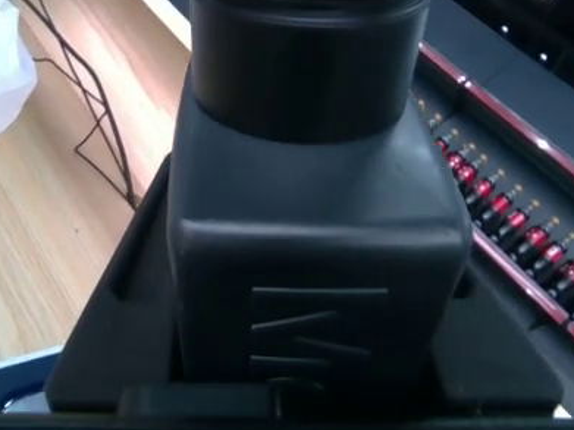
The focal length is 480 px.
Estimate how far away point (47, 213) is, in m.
0.357
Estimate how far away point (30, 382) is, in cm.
15.4
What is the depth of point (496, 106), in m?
1.659
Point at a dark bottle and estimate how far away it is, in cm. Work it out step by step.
Position in the image: (488, 220)
Edge pixels: (480, 228), (520, 185)
Span in the image = √((520 - 480)² + (228 - 185)²) = 59 px
True span ≈ 20.3 cm
Depth = focal length × true span / span in the image = 480 × 20.3 / 59 = 165.2 cm
